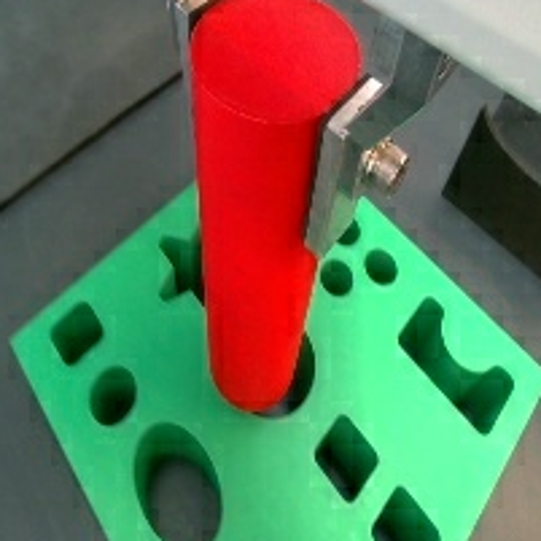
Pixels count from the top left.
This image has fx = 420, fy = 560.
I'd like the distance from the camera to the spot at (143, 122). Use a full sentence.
The photo places the spot at (143, 122) at a depth of 40.2 centimetres.
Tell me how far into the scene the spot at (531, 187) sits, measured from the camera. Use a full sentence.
The camera is separated from the spot at (531, 187) by 33.5 centimetres.
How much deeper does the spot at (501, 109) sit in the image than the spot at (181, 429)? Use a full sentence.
In this image, the spot at (501, 109) is behind the spot at (181, 429) by roughly 18.0 centimetres.
